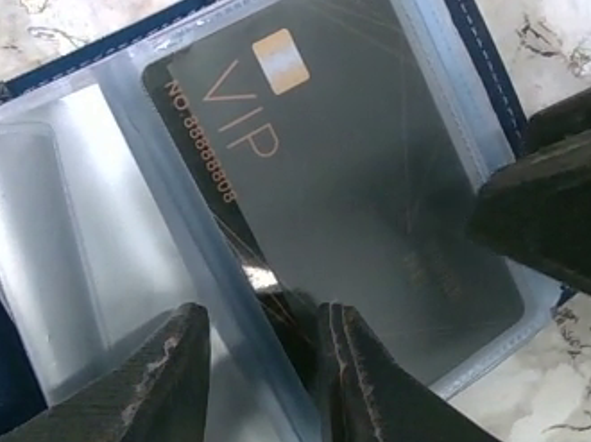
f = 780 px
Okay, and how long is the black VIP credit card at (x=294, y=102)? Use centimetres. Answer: 8.8
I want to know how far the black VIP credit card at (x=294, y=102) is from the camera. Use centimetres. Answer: 15.7
